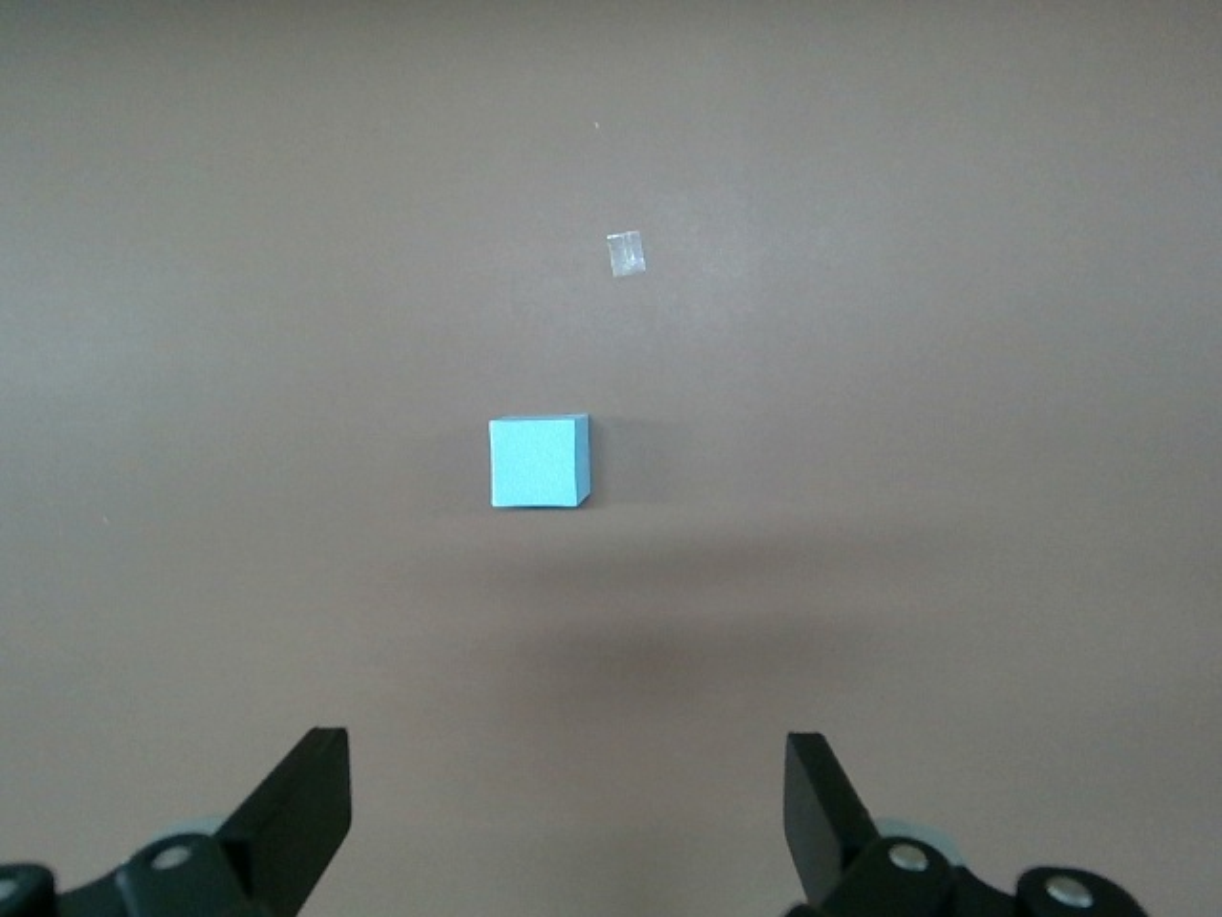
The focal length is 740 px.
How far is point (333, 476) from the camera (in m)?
0.581
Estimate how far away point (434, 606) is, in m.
0.585
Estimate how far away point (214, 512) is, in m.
0.595
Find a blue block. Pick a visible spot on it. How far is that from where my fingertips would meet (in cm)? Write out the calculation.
Where the fingertips would meet: at (570, 746), depth: about 16.4 cm
Blue block: at (535, 465), depth: about 49.5 cm
Forward = object depth - fingertip depth = 49.5 - 16.4 = 33.1 cm
Right of the fingertips: about -4.4 cm
Down from the fingertips: about -6.3 cm
Total distance = sqrt(forward^2 + right^2 + down^2) = sqrt(33.1^2 + (-4.4)^2 + (-6.3)^2) = 34.0 cm
